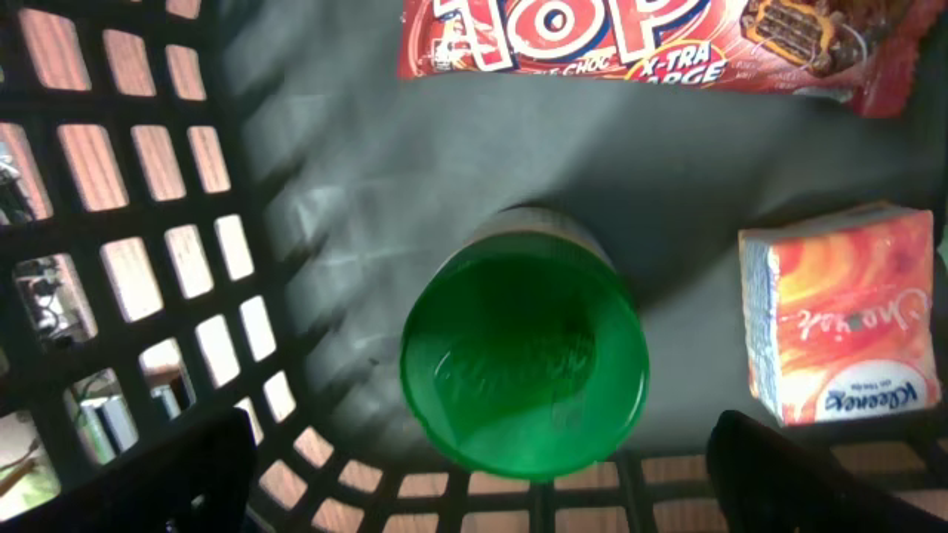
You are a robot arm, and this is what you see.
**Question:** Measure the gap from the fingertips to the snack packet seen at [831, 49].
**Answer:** 6.5 in

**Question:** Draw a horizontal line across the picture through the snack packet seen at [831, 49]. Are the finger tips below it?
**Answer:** yes

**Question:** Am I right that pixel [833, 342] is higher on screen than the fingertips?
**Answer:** yes

